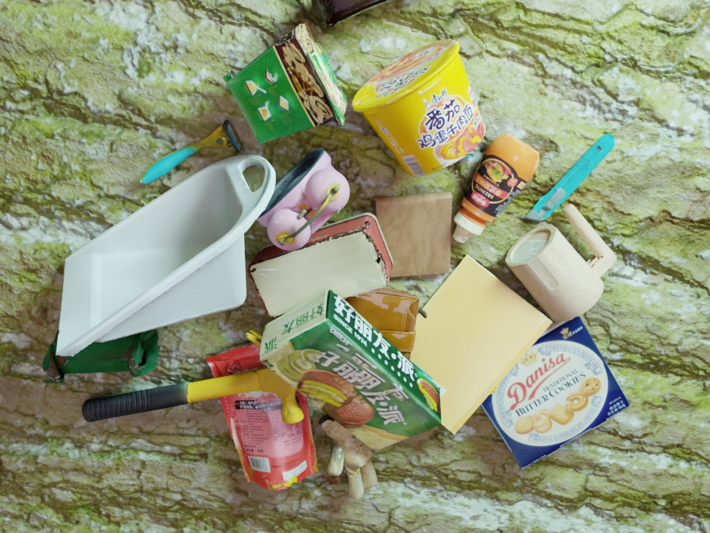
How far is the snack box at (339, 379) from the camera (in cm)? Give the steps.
Opposite edges: (286, 313), (420, 433)
True span ~ 23.1 cm
Apparent span = sqrt((420 - 286)**2 + (433 - 313)**2) = 180 px
Focal length ~ 680 px
Distance from the camera = focal length * true span / apparent span = 680 * 23.1 / 180 = 87.3 cm
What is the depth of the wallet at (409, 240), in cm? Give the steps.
Opposite edges: (413, 195), (413, 276)
True span ~ 10.8 cm
Apparent span = 276 - 195 = 81 px
Distance from the camera = focal length * true span / apparent span = 680 * 10.8 / 81 = 90.7 cm
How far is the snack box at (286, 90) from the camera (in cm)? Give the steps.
Opposite edges: (290, 32), (341, 125)
True span ~ 12.4 cm
Apparent span = sqrt((341 - 290)**2 + (125 - 32)**2) = 106 px
Distance from the camera = focal length * true span / apparent span = 680 * 12.4 / 106 = 79.5 cm
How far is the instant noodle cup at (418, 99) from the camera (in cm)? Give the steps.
Opposite edges: (353, 109), (458, 42)
True span ~ 14.6 cm
Apparent span = sqrt((458 - 353)**2 + (109 - 42)**2) = 125 px
Distance from the camera = focal length * true span / apparent span = 680 * 14.6 / 125 = 79.4 cm
